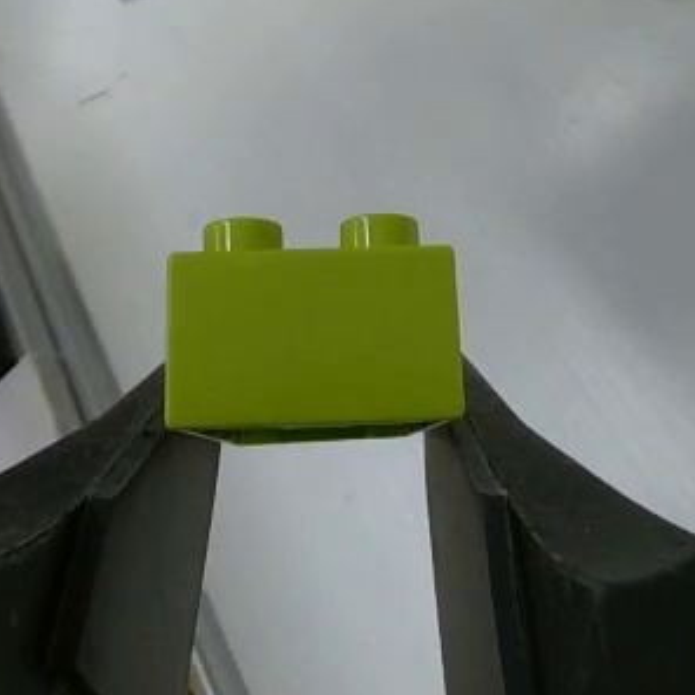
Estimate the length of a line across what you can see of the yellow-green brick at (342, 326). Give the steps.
Physical size ~ 3.1 cm
Edge pixels: (170, 332), (456, 323)
Apparent size = sqrt((456 - 170)**2 + (332 - 323)**2) = 286 px
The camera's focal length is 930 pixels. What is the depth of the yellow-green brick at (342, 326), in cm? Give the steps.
Depth = focal length * physical size / apparent size = 930 * 3.1 / 286 = 10.1 cm
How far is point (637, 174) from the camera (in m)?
0.341
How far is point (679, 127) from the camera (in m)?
0.336
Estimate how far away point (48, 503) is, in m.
0.082
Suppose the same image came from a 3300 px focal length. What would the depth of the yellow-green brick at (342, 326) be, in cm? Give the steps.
Depth = focal length * physical size / apparent size = 3300 * 3.1 / 286 = 35.8 cm
